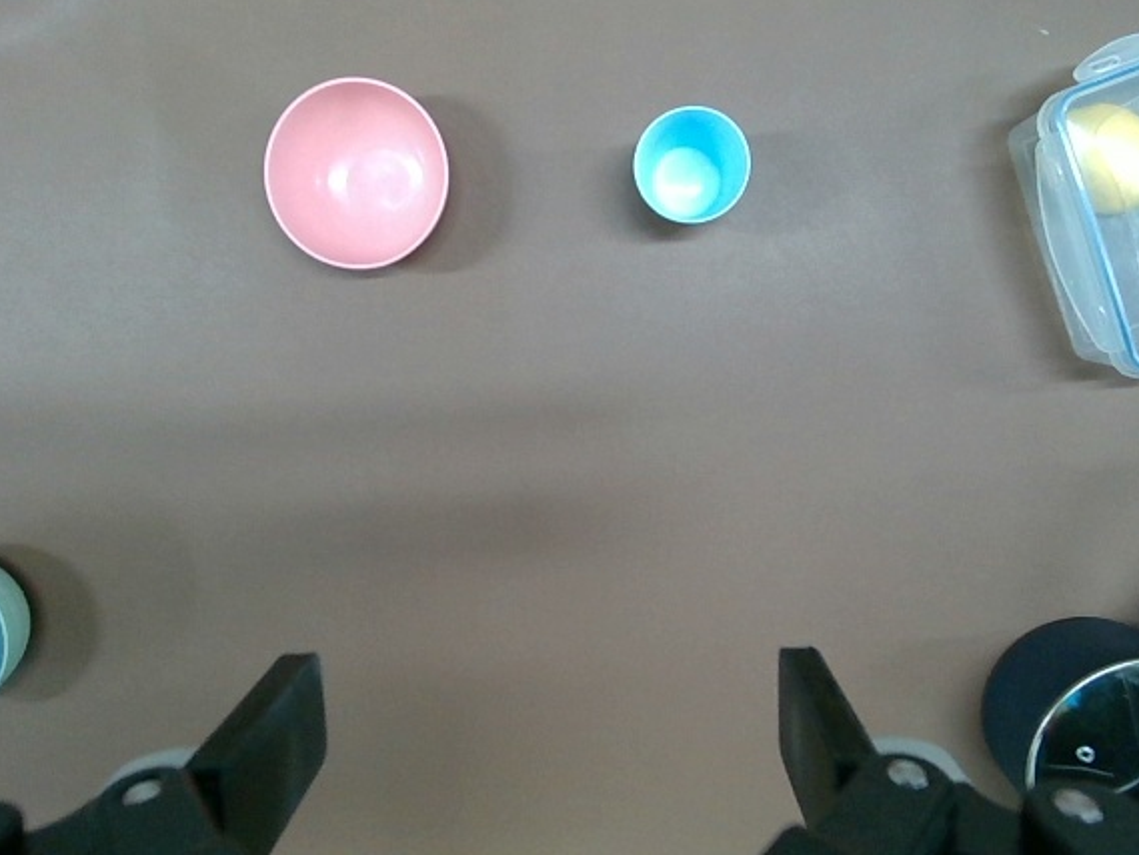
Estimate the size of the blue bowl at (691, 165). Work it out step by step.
Real size ≈ 8.5 cm
Edge pixels: (691, 107), (691, 223)
Apparent size = 223 − 107 = 116 px
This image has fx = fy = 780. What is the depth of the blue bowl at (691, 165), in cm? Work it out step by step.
Distance from the camera = focal length × real size / apparent size = 780 × 8.5 / 116 = 57.2 cm
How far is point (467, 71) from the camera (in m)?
0.596
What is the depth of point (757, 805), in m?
0.643
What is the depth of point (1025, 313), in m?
0.593
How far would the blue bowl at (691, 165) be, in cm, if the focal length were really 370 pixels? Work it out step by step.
Distance from the camera = focal length × real size / apparent size = 370 × 8.5 / 116 = 27.1 cm
